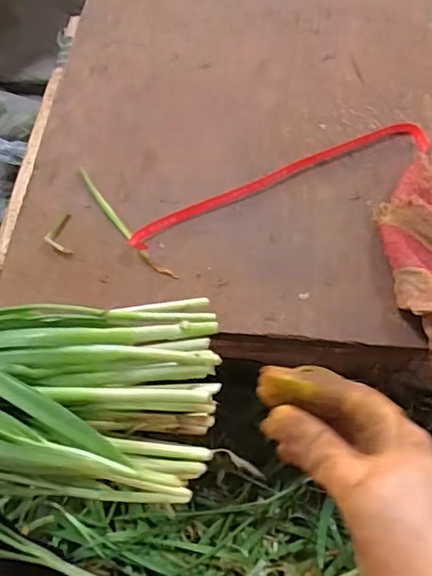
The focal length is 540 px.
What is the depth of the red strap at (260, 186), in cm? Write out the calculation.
Edges: (130, 237), (426, 135)
Actual span ≈ 28.8 cm
Apparent span = √((426 − 130)² + (237 − 135)²) = 313 px
Depth = focal length × actual span ÷ apparent span = 540 × 28.8 ÷ 313 = 49.7 cm
